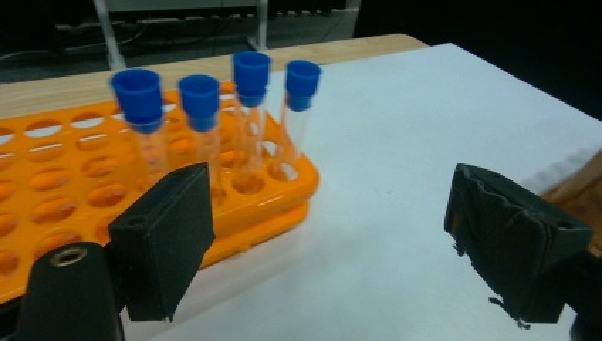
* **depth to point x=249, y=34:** 1945 mm
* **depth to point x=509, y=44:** 881 mm
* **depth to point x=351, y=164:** 270 mm
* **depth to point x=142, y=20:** 1802 mm
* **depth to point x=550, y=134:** 355 mm
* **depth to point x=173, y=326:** 160 mm
